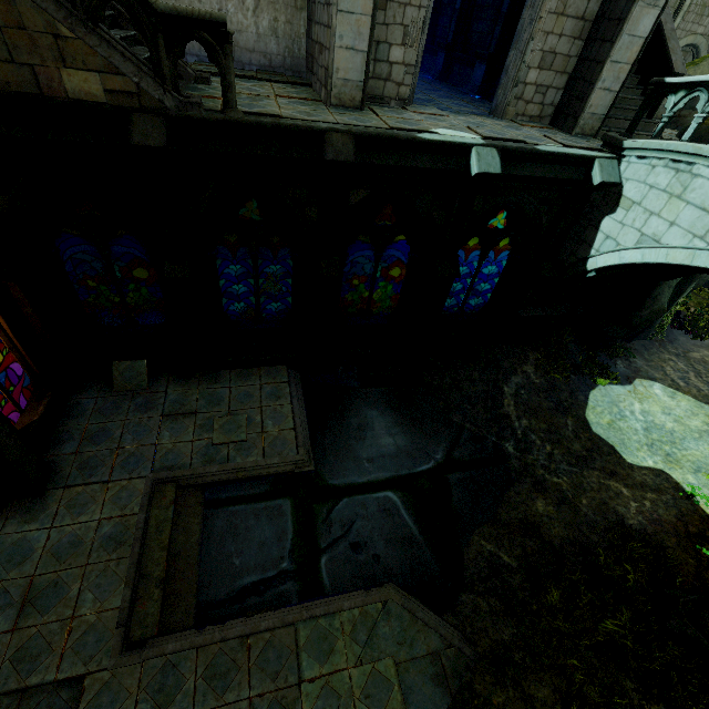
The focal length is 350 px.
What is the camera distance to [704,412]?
1102cm

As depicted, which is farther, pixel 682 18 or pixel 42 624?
pixel 682 18

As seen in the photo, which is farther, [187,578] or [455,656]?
[187,578]

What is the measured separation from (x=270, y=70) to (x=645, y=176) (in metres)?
9.97

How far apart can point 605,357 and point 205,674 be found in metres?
14.3

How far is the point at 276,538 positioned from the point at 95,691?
330cm

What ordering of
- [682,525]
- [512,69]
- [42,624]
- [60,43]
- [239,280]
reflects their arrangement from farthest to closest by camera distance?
[239,280] > [512,69] > [682,525] > [42,624] > [60,43]

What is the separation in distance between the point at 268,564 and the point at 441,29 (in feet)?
69.6

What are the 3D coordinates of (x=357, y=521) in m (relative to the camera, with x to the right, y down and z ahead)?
(0.06, 3.71, 7.90)

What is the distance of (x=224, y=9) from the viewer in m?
9.08

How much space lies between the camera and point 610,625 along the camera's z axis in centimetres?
652

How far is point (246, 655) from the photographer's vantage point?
19.2 feet

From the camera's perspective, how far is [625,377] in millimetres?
12078

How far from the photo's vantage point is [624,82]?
29.0 feet

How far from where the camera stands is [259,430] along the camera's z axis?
8.90 meters

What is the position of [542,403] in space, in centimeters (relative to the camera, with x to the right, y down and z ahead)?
(563, 148, 1062)

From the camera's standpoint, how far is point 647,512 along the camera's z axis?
8.51m

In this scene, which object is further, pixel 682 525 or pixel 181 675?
pixel 682 525

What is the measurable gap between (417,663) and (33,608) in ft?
21.3

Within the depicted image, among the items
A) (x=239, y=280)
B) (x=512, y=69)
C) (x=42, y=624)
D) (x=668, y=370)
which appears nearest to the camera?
(x=42, y=624)

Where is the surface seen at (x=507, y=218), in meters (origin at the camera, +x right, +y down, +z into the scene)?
(4.13, -3.65, 9.53)

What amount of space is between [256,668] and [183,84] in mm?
10867

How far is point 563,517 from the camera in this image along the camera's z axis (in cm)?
838
